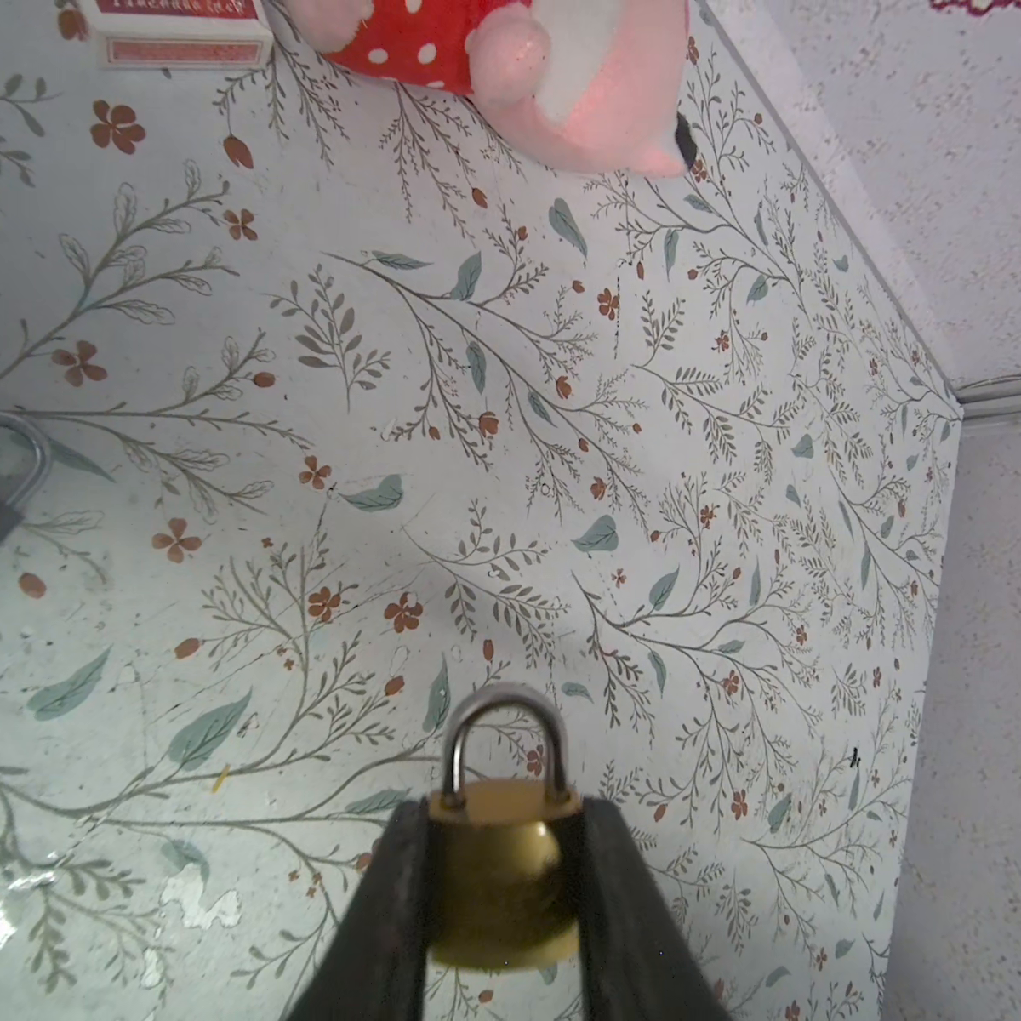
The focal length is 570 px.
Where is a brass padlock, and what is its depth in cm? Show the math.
Location: (504, 827)
Edges: (430, 827), (581, 827)
Size in the image = 581 − 430 = 151 px
Actual size ≈ 2.2 cm
Depth = focal length × actual size ÷ size in the image = 570 × 2.2 ÷ 151 = 8.3 cm
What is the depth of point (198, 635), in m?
0.208
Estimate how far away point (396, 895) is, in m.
0.070
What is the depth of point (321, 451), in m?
0.235
